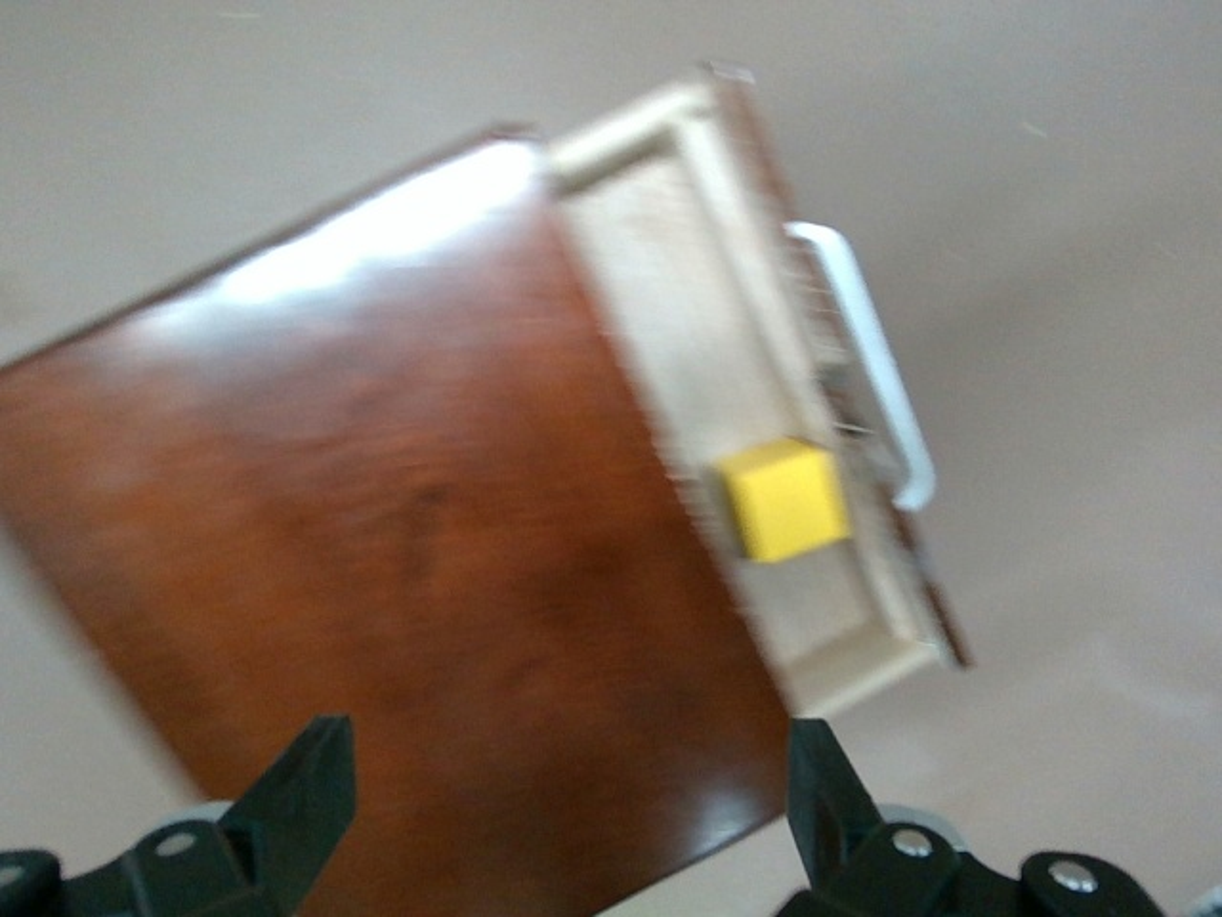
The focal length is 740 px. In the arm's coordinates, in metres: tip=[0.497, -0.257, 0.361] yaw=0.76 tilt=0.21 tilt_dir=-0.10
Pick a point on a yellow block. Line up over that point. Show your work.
Yellow block: at (783, 486)
Where the gripper would land: (541, 523)
Error right in the picture ~ 0.171 m
Error up in the picture ~ -0.039 m, after correcting for the viewing angle (in raw pixels, the point is above the landing spot)
Picture right, in the arm's axes = (cos(yaw), sin(yaw)) = (cos(0.76), sin(0.76)) = (0.725, 0.689)
Picture up, in the arm's axes = (-sin(yaw), cos(yaw)) = (-0.689, 0.725)
Move = error right * picture right + error up * picture up = 0.171 * (0.725, 0.689) + (-0.039) * (-0.689, 0.725) = (0.151, 0.090) m
New position = tip + move = (0.497, -0.257) + (0.151, 0.090) = (0.648, -0.167) m
Length of the move = sqrt(0.151**2 + 0.090**2) = 0.176 m
Lined up already (within 0.02 m)? 0.176 >= 0.02, so no
